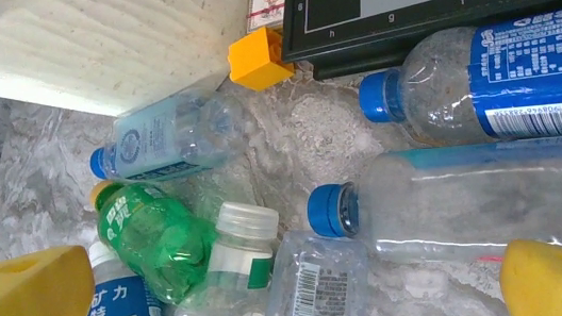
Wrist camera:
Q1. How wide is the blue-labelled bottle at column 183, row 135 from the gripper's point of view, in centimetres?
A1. 6.3

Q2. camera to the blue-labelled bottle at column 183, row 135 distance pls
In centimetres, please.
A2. 30.1

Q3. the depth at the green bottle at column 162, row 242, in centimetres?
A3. 28.9

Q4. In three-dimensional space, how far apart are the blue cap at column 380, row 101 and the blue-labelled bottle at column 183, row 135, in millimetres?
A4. 146

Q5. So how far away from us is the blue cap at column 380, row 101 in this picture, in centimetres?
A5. 23.5

